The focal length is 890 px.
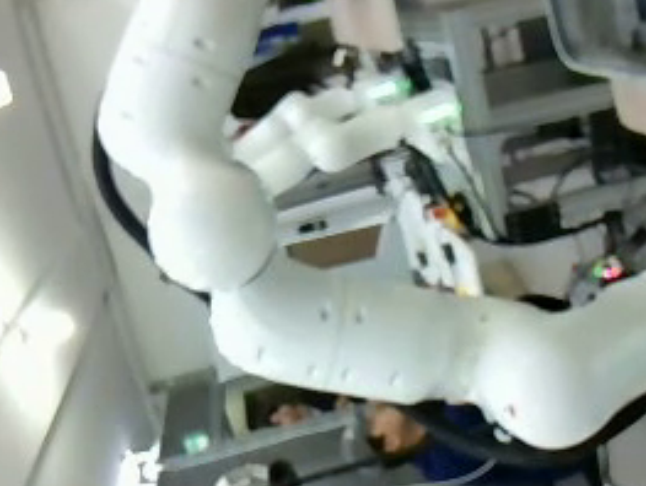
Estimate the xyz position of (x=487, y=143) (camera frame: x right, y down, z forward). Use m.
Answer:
(0.411, -0.252, 2.224)

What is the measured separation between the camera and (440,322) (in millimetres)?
782

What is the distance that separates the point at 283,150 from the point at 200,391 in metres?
3.78

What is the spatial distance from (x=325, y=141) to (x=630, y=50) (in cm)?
149.7

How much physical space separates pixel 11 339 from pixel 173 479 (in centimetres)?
160.3

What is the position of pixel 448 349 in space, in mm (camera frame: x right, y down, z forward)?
(110, 93, 778)

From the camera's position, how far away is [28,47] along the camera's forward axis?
5.42 meters

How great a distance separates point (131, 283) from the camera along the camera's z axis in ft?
19.15

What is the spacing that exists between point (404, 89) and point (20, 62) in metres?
3.47

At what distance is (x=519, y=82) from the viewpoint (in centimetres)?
232.9

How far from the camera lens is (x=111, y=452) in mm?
4901

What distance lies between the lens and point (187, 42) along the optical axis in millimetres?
730

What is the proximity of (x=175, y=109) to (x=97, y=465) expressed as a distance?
4178 millimetres

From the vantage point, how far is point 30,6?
5.60m

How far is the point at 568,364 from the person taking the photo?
0.74m

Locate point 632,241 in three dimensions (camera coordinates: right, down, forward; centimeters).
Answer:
(95.0, -1.2, 265.5)

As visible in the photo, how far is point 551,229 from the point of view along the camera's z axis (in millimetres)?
2469

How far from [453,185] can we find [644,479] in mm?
2073
